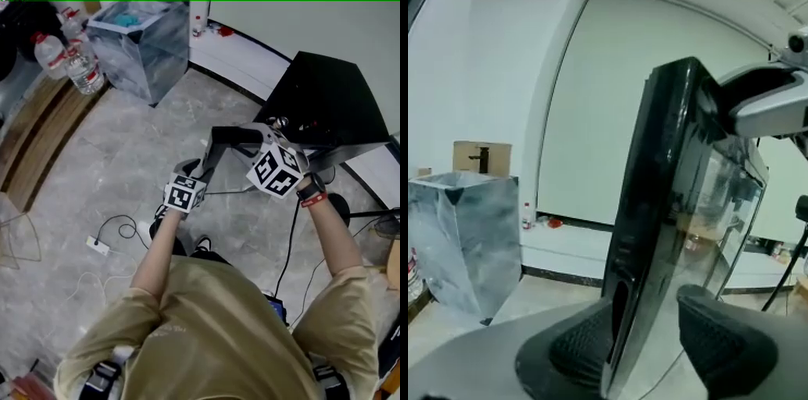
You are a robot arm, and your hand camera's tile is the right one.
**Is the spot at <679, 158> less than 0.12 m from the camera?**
Yes

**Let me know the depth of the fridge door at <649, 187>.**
Approximately 0.089 m

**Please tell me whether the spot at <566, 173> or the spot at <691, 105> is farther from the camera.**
The spot at <566, 173>

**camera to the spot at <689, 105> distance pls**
Approximately 0.077 m

